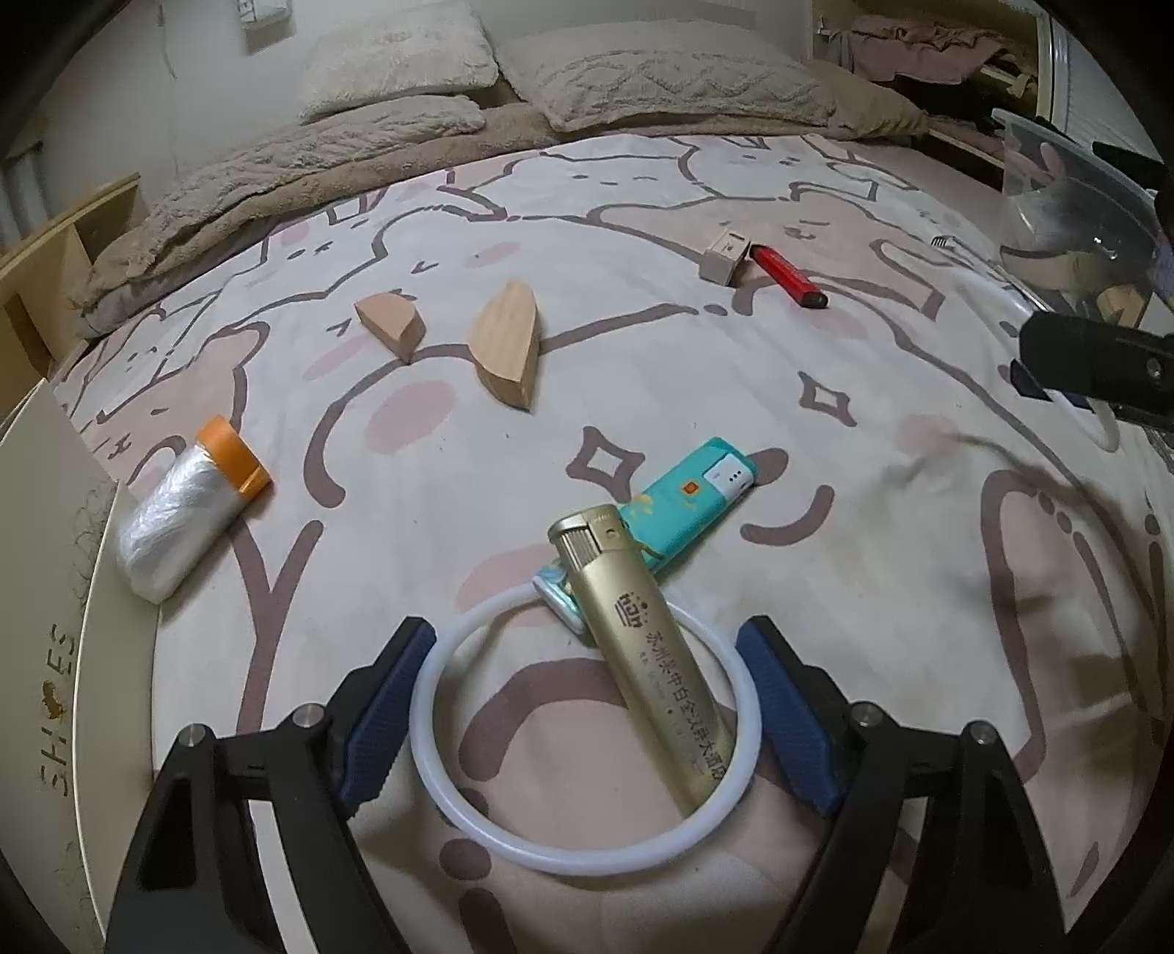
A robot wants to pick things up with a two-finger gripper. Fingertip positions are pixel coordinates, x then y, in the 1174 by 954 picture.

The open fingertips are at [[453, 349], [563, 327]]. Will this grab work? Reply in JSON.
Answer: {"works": true}

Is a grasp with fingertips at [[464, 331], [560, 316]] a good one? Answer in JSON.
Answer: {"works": true}

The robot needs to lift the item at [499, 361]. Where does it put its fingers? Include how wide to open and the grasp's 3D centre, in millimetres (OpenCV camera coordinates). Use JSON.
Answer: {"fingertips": [[456, 349], [563, 336]], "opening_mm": 53, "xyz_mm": [-35, -77, 204]}

